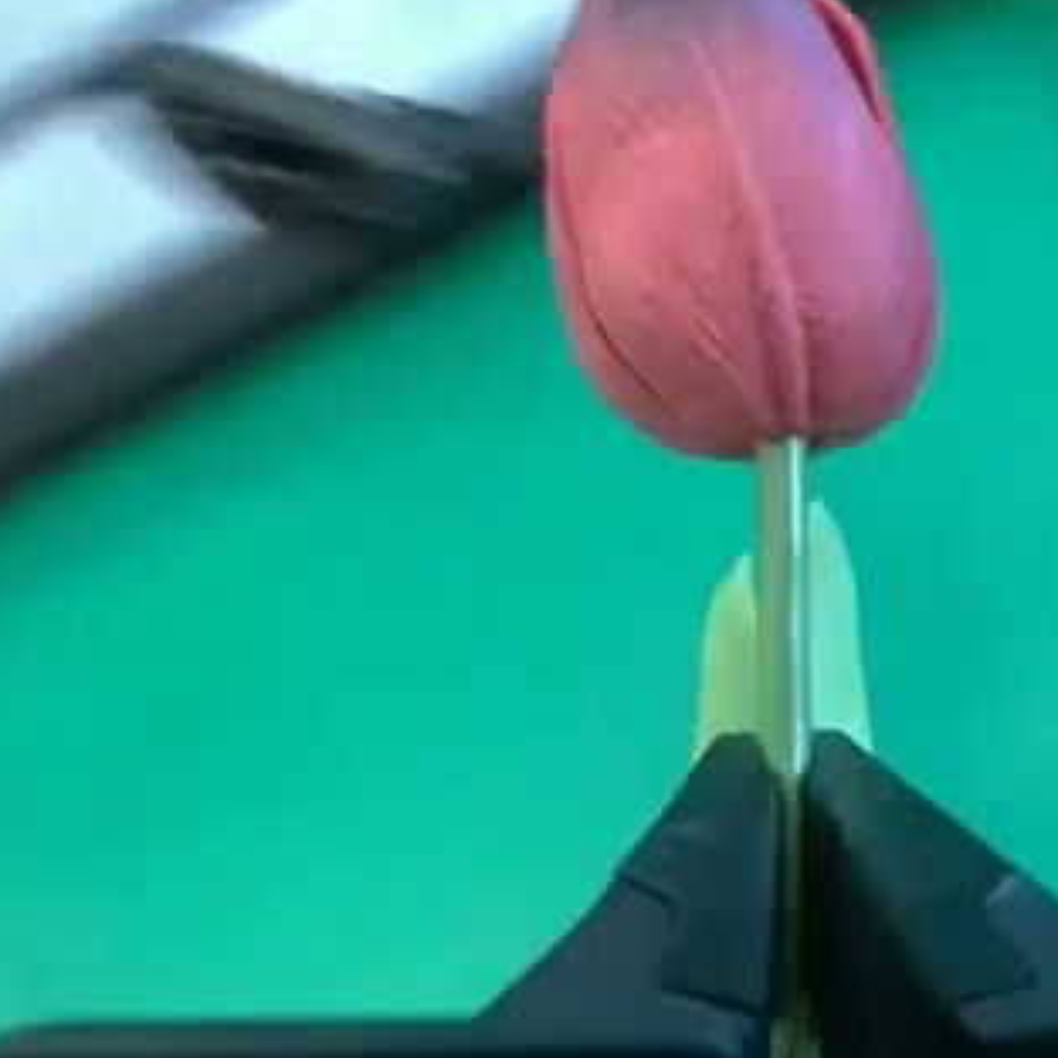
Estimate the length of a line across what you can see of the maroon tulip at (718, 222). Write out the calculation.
Physical size ≈ 3.5 cm
Endpoints: (547, 222), (924, 222)
Apparent size = 924 − 547 = 377 px
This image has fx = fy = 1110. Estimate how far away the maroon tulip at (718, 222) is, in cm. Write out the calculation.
Depth = focal length × physical size ÷ apparent size = 1110 × 3.5 ÷ 377 = 10.3 cm
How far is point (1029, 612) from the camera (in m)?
0.173
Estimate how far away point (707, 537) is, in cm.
18.8
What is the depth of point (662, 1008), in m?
0.057
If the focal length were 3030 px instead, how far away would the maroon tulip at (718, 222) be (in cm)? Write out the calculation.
Depth = focal length × physical size ÷ apparent size = 3030 × 3.5 ÷ 377 = 28.1 cm
